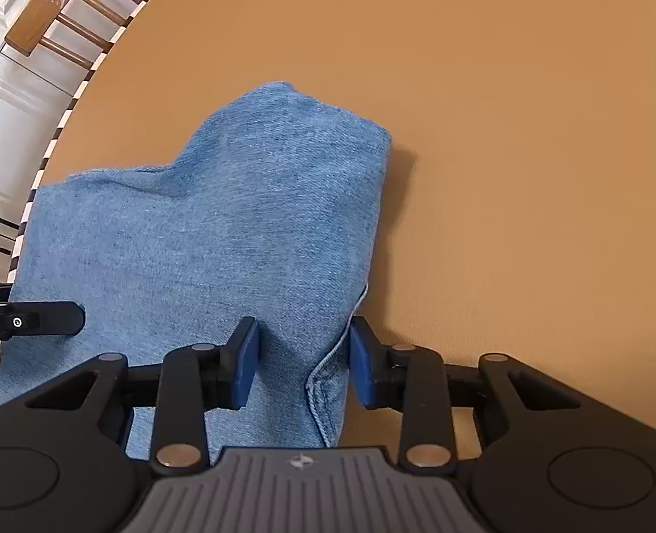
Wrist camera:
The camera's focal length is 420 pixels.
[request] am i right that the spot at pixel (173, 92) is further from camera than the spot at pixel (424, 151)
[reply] Yes.
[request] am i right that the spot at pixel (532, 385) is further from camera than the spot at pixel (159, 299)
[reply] No.
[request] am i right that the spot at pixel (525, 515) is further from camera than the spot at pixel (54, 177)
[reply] No.
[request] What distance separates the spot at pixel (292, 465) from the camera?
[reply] 2.3 inches.
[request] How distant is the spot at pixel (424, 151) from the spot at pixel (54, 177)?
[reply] 17.2 inches.
